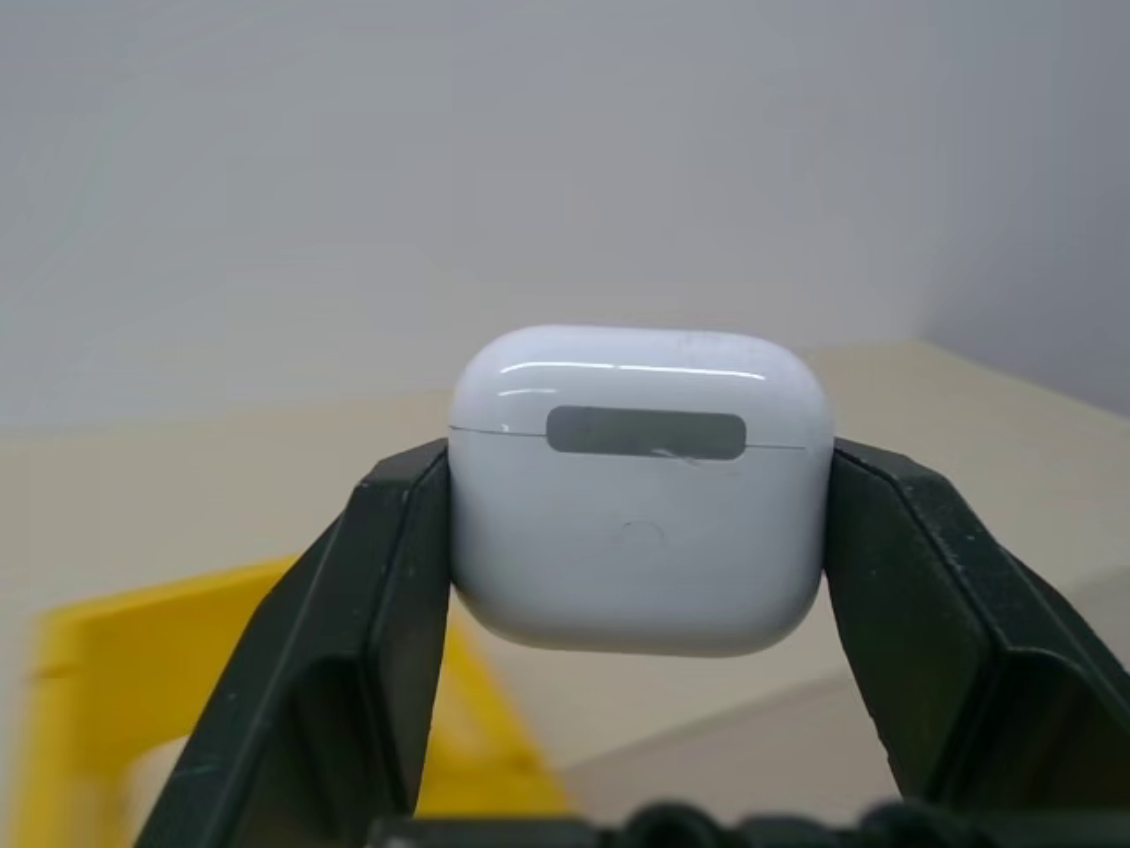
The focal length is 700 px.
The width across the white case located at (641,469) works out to 4.7 centimeters.
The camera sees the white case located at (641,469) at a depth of 8.6 centimeters.
